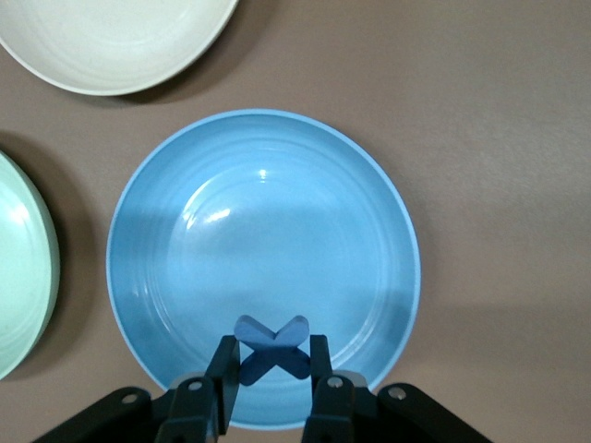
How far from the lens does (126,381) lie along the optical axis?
0.272m

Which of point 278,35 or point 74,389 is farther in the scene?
point 74,389

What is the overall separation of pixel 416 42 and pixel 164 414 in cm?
23.8

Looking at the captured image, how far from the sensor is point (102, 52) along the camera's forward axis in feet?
0.834

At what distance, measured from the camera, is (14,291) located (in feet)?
0.916

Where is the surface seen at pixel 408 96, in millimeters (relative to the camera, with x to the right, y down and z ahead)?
(71, -81, 227)

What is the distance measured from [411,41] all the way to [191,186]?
0.565ft

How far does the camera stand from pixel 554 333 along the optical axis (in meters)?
0.221

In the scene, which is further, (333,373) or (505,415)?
(505,415)

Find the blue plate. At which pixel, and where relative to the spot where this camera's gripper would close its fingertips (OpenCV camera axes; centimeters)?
[264,185], offset (-1.1, -8.5, 7.5)

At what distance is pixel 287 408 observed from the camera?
0.751 ft

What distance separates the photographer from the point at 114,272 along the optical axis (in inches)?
9.42

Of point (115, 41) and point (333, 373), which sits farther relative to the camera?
point (115, 41)

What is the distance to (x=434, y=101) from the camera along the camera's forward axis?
22.5 cm

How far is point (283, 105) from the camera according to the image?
0.789ft

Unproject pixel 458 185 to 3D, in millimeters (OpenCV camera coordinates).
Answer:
(102, -24, 226)

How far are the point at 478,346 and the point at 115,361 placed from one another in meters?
0.261

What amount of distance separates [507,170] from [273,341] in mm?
179
